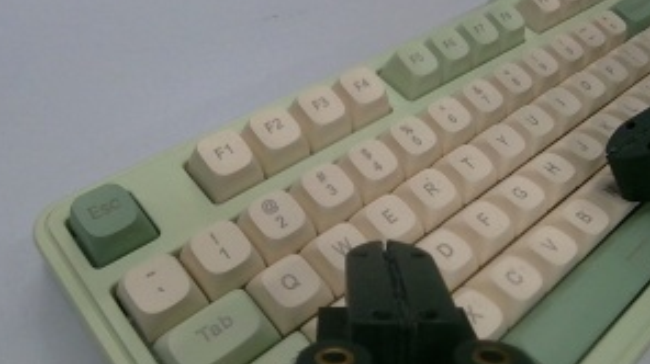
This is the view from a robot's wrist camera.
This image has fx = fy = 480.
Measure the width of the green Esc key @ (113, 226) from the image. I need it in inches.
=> approximately 0.7 inches
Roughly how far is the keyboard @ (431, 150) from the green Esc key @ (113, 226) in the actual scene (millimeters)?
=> approximately 102 millimeters
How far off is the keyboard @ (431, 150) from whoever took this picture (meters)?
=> approximately 0.161 meters
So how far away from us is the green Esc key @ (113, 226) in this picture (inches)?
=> approximately 5.0 inches
